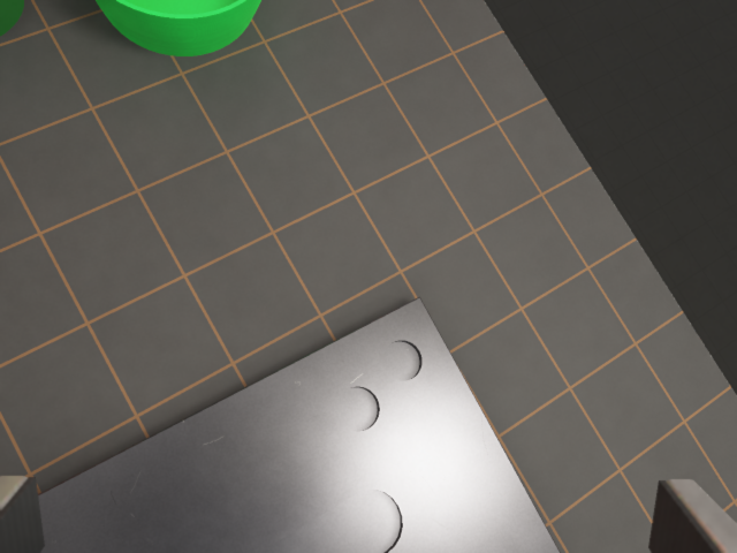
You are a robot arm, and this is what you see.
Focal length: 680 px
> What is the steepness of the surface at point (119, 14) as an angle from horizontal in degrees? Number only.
81
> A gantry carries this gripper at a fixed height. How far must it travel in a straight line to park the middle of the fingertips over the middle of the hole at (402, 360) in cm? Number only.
6
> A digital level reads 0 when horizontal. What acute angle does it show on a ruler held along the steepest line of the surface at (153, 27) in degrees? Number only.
82
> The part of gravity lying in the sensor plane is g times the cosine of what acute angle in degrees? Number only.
71
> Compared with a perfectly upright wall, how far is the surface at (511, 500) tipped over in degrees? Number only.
90
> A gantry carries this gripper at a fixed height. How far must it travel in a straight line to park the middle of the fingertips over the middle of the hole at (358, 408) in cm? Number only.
4
